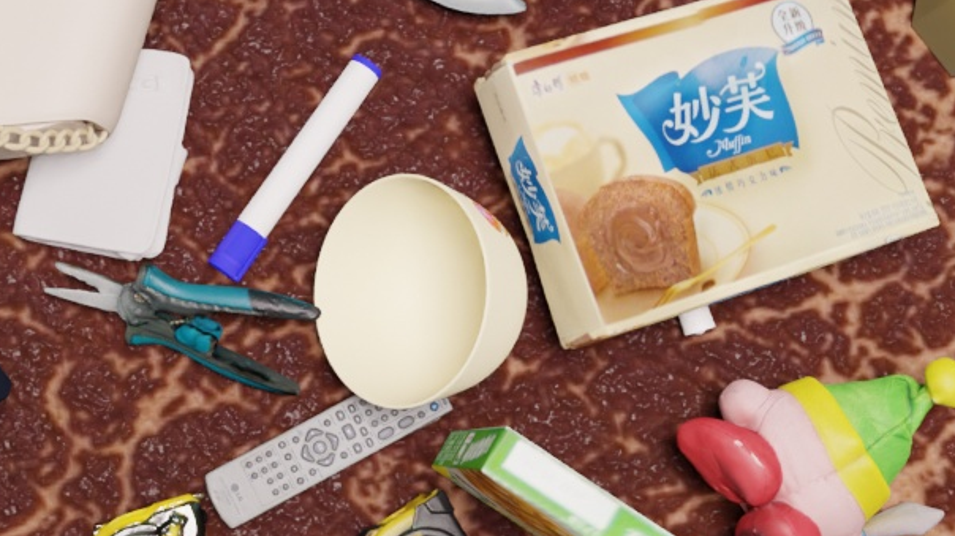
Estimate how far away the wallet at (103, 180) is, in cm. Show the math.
Edge pixels: (146, 50), (97, 255)
True span across the line of sight: about 11.6 cm
Span in the image = sqrt((146 - 97)^2 + (255 - 50)^2) = 211 px
Focal length: about 1450 px
Depth = focal length * true span / span in the image = 1450 * 11.6 / 211 = 79.7 cm
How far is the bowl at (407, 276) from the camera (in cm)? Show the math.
Edge pixels: (412, 173), (412, 407)
True span across the line of sight: about 12.2 cm
Span in the image = 407 - 173 = 234 px
Depth = focal length * true span / span in the image = 1450 * 12.2 / 234 = 75.6 cm
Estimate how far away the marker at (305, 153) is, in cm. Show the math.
Edge pixels: (370, 59), (221, 273)
True span across the line of sight: about 14.4 cm
Span in the image = sqrt((370 - 221)^2 + (273 - 59)^2) = 261 px
Depth = focal length * true span / span in the image = 1450 * 14.4 / 261 = 80.0 cm
